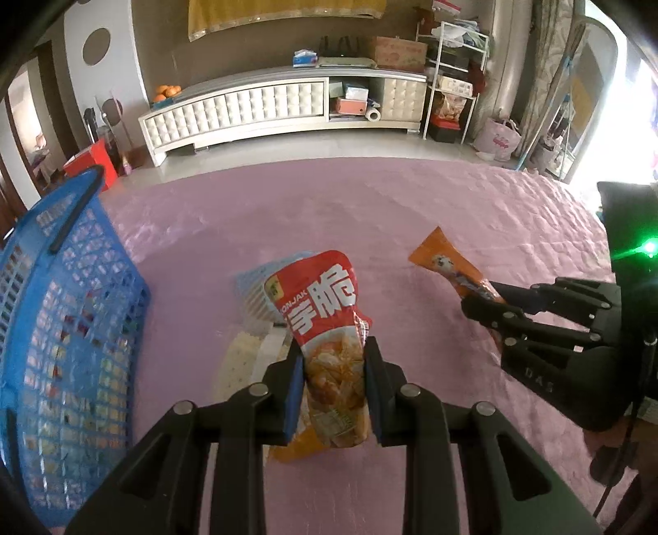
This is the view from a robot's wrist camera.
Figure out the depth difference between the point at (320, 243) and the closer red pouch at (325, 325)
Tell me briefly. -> Around 12.8 cm, I think.
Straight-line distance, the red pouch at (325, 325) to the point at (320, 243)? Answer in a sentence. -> It's about 13.9 cm.
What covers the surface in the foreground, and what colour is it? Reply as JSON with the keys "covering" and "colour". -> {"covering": "cloth", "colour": "pink"}
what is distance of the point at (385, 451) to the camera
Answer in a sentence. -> It's roughly 13.4 cm from the lens.
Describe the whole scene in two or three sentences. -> Black robotic grippers reach over a surface covered in pink cloth, one holding a red and clear snack bag and another at the right by a slim orange packet. A blue plastic basket stands on the left. Behind are a long white cabinet with a tufted-looking front, a white shelf rack and a standing mirror.
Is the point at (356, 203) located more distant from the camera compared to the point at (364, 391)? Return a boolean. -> True
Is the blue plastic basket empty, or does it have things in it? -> It has things in it
